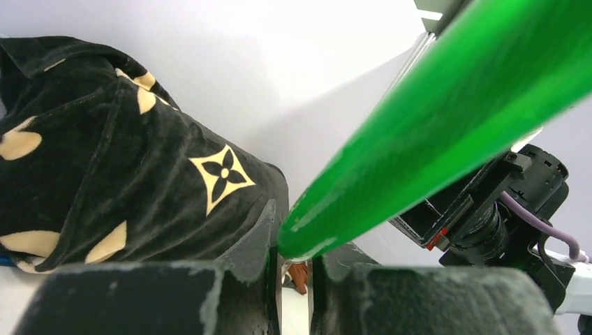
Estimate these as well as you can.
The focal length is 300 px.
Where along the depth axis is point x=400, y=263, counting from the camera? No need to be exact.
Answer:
897 millimetres
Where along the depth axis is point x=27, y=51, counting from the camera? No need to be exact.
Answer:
446 millimetres
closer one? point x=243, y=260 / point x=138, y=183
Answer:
point x=243, y=260
